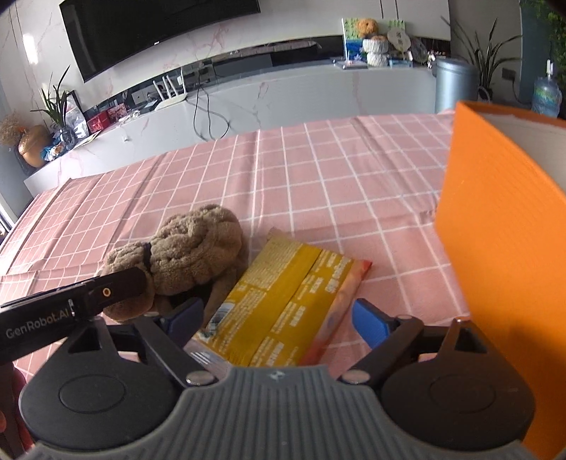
> Point (289, 284) is how far from the camera? Roughly is fine.
17 centimeters
> Point (249, 152) is how far from the camera? Roughly is fine.
37 centimeters
> Point (220, 103) is how far from the camera? Roughly is fine.
126 centimeters
> Point (389, 345) is how far from the camera? Roughly is fine.
7 centimeters
> Point (452, 310) is how far from the camera? Roughly is fine.
16 centimeters
> Point (485, 331) is how far from the camera? Roughly is fine.
13 centimeters
> I'd like the distance from the camera to point (363, 113). Roughly is fine.
130 centimeters
> How far apart, point to point, are point (485, 331) and point (249, 152)? Roughly is fine.
36 centimeters
